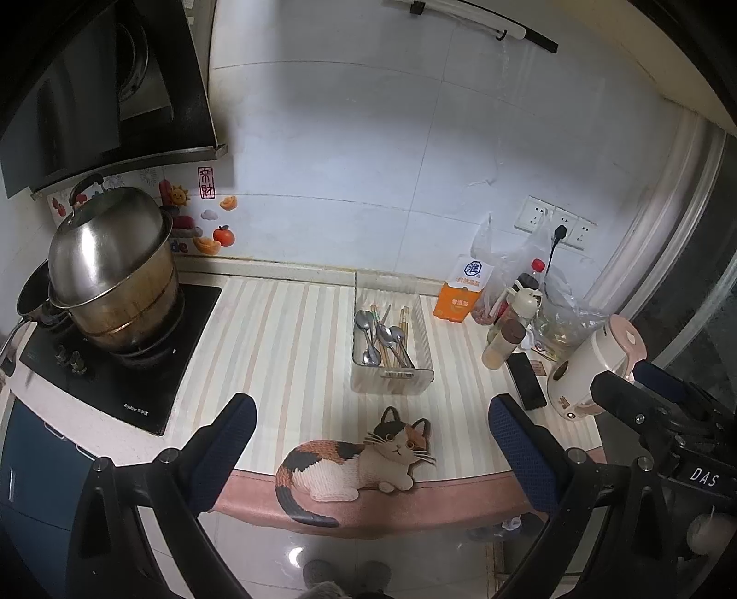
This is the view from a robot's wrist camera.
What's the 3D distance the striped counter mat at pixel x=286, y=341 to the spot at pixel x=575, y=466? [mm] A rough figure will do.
585 millimeters
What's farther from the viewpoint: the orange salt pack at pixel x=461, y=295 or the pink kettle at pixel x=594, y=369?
The orange salt pack
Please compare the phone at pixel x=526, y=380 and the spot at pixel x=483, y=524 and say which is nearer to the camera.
The spot at pixel x=483, y=524
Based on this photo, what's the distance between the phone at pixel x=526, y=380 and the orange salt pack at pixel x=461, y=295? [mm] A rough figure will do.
270 millimeters
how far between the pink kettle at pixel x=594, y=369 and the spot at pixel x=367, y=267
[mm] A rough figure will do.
595 millimeters
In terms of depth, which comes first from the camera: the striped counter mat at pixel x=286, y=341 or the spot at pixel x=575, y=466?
The spot at pixel x=575, y=466
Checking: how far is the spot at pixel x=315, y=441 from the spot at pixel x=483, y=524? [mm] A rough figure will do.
396 millimeters
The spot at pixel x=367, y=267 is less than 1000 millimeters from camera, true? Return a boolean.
True
